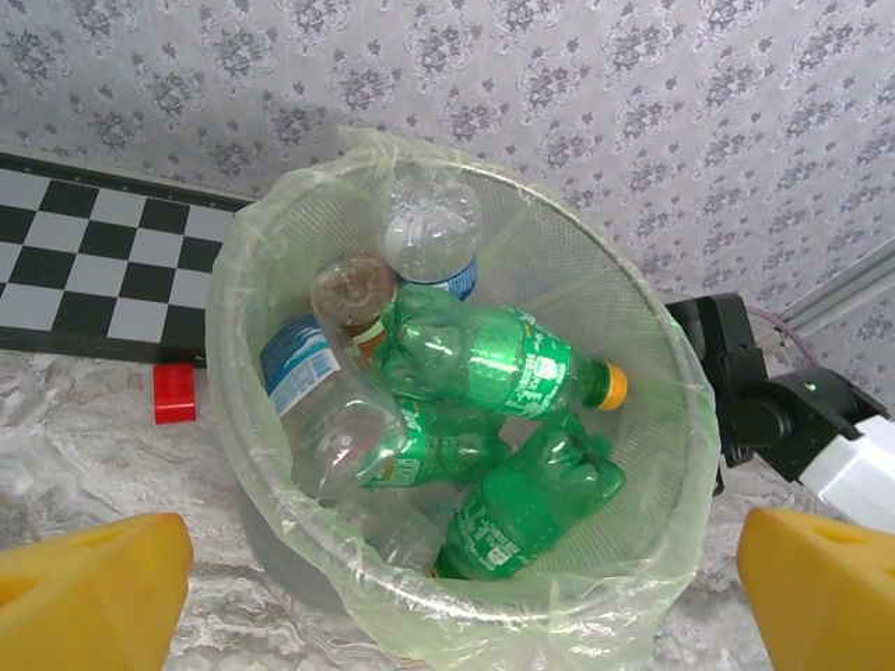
How far ahead along the tool axis is the small red block from the TCP, in centimetres? 33.1 cm.
Relative to my fingertips, how far to the side is the small red block, in centimetres? Left: 24.5 cm.
Tell the distance of the fingers tips to the blue label. Report lengths in centimetres. 20.6 cm.
